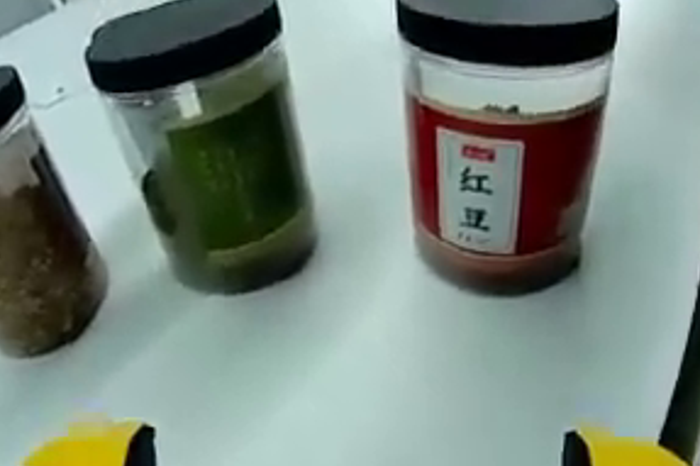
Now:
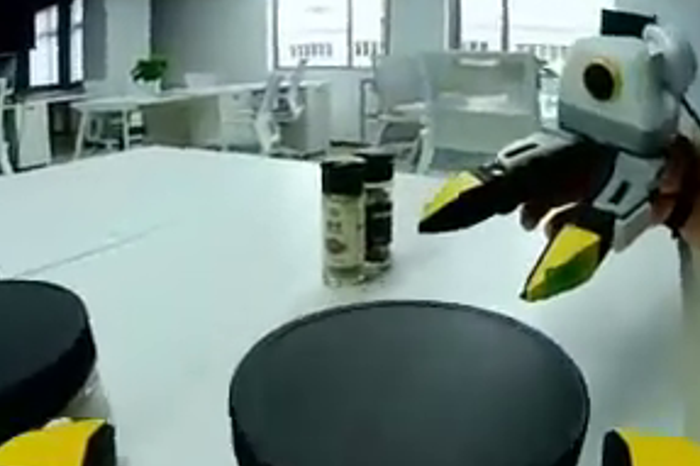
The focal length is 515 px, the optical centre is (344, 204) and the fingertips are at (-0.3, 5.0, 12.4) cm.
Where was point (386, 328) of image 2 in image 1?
out of view
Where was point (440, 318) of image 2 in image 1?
out of view
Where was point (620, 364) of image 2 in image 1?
[659, 95]
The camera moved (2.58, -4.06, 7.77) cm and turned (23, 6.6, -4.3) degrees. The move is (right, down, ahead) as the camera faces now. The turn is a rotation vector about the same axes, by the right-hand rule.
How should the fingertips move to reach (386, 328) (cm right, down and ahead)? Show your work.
Match in image 1: out of view, so can't triangulate
Estimated depth ≈ 13.3 cm
Right of the camera = (x - centre x) * depth / focal length = (386 - 344) * 13.3 / 515 = 1.1 cm
Down from the camera = (y - centre y) * depth / focal length = (328 - 204) * 13.3 / 515 = 3.2 cm
Offset = (right, down, depth) - fingertips = (1.1, 3.2, 13.3) - (-0.3, 5.0, 12.4) = (1.4, -1.8, 0.9) cm
Between the fingers? maybe
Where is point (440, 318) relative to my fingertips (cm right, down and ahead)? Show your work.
Match in image 1: out of view, so can't triangulate
Estimated depth ≈ 13.8 cm
Right of the camera = (x - centre x) * depth / focal length = (440 - 344) * 13.8 / 515 = 2.6 cm
Down from the camera = (y - centre y) * depth / focal length = (318 - 204) * 13.8 / 515 = 3.1 cm
Offset = (right, down, depth) - fingertips = (2.6, 3.1, 13.8) - (-0.3, 5.0, 12.4) = (2.9, -1.9, 1.4) cm
Between the fingers? no
